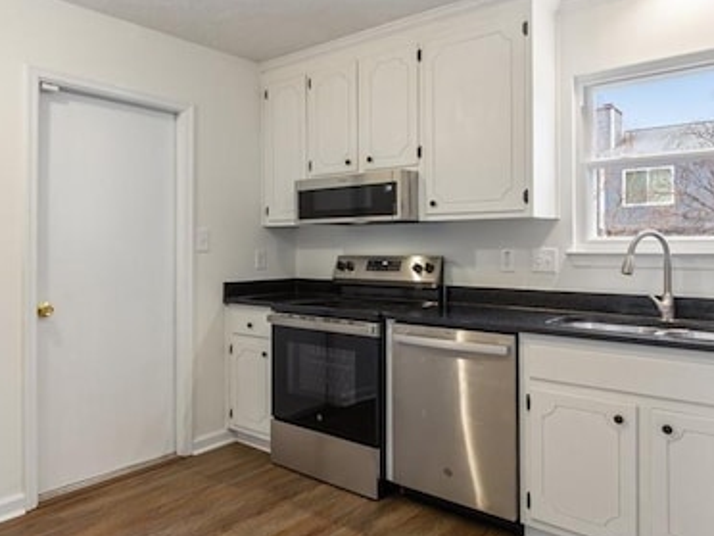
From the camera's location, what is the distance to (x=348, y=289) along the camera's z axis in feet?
11.7

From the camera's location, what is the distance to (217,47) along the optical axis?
11.2 ft

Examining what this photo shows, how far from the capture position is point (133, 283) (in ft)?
10.3

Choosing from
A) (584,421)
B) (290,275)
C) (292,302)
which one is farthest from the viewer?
(290,275)

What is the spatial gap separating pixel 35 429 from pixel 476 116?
2.55m

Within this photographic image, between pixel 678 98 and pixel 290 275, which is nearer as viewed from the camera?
pixel 678 98

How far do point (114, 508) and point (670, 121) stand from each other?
10.2 ft

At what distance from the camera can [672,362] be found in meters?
2.08

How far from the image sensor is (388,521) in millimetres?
2616

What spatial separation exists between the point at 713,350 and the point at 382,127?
1.88m

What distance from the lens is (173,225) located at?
334cm

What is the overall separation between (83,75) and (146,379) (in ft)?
5.34

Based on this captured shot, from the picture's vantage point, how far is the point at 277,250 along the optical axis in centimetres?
391

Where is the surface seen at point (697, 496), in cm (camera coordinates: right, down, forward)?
(114, 76, 206)

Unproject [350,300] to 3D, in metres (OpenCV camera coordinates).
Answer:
(-0.05, 0.19, 3.49)

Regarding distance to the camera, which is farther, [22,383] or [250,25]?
[250,25]

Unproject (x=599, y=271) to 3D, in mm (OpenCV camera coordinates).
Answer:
(1137, 15, 2823)

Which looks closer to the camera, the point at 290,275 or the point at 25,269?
the point at 25,269

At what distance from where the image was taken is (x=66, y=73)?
275 cm

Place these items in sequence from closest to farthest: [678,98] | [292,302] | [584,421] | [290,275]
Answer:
[584,421] → [678,98] → [292,302] → [290,275]

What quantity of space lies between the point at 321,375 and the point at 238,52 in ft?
6.61

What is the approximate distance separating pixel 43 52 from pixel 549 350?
8.58 ft

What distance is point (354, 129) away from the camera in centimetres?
330
